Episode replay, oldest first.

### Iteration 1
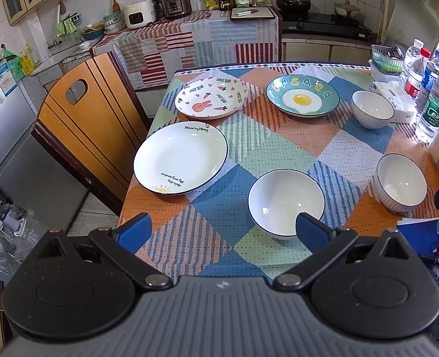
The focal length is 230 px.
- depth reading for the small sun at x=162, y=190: 0.43 metres

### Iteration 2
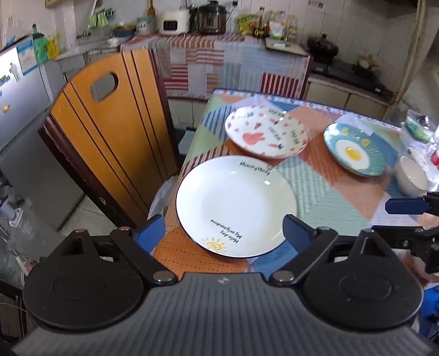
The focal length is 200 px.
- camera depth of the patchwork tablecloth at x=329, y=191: 0.38 metres

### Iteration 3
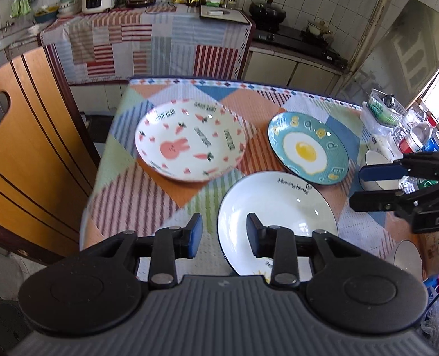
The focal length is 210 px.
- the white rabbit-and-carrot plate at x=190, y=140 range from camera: 0.39 metres
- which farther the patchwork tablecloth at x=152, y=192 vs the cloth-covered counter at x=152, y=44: the cloth-covered counter

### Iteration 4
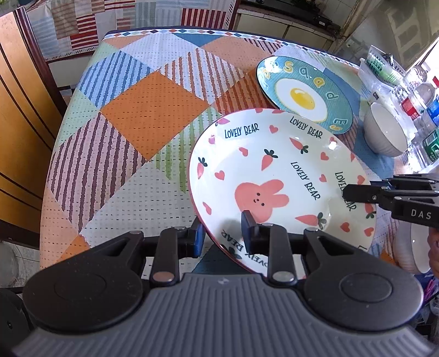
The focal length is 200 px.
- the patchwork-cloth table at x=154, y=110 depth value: 0.27 metres
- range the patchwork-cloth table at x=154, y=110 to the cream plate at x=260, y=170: 0.18 metres

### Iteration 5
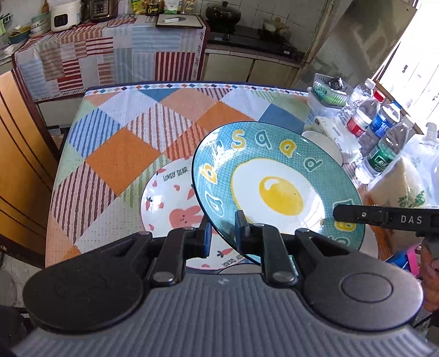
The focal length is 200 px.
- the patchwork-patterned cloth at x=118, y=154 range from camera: 0.38 metres
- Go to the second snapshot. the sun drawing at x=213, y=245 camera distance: 0.29 metres
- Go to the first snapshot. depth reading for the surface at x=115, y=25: 1.35 metres
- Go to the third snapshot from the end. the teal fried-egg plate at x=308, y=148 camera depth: 0.43 metres
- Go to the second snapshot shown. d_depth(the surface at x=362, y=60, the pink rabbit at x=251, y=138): 0.68 metres
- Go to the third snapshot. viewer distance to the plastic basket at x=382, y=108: 0.46 metres
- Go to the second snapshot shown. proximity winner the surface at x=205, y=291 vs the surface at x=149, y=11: the surface at x=205, y=291
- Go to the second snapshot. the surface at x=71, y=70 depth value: 1.32 metres
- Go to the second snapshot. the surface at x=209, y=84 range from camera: 1.35 metres
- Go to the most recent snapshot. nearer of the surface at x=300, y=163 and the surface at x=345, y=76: the surface at x=300, y=163
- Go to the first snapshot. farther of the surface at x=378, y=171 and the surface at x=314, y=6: the surface at x=314, y=6
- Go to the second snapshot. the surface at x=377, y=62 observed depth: 1.24 metres
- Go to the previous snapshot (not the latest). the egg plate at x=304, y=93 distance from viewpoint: 0.35 metres
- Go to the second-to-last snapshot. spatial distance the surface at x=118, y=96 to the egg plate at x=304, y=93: 0.33 metres
